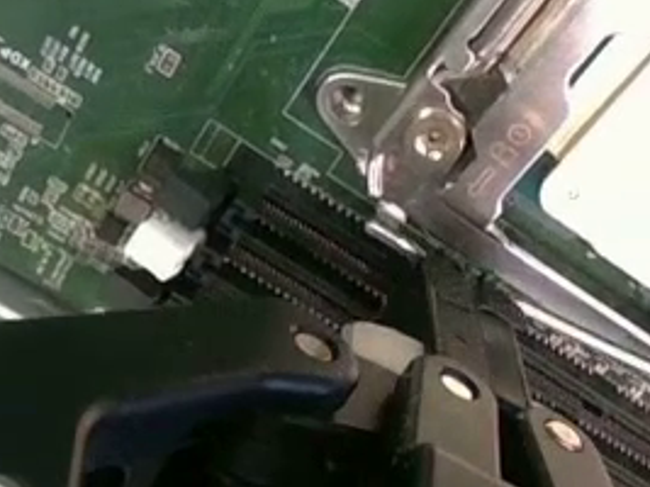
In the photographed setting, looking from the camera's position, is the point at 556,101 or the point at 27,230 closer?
the point at 556,101

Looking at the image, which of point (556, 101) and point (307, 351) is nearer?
point (307, 351)

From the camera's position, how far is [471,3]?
133mm

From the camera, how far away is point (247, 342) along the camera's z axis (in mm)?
106

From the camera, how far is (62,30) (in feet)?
0.489

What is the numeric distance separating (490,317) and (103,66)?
69mm

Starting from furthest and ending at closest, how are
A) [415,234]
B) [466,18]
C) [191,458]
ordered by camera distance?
1. [415,234]
2. [466,18]
3. [191,458]

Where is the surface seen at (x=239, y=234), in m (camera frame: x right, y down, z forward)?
(-0.013, -0.001, 0.150)

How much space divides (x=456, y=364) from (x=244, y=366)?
3.3 centimetres

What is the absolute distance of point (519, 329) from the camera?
0.522 ft

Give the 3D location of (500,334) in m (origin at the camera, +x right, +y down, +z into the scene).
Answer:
(0.026, 0.014, 0.144)

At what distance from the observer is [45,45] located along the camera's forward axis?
0.494 feet

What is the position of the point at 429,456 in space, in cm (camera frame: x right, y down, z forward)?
(1.1, 2.1, 9.5)

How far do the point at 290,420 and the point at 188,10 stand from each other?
0.219ft

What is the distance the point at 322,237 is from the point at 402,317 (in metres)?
0.018

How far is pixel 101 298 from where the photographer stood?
0.563 ft

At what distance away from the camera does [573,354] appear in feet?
0.536

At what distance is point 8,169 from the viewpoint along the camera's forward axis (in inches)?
6.41

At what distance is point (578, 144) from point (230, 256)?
0.056m

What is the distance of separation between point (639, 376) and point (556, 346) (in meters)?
0.016

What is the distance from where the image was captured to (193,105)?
15.2cm

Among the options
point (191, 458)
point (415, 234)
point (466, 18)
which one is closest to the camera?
point (191, 458)
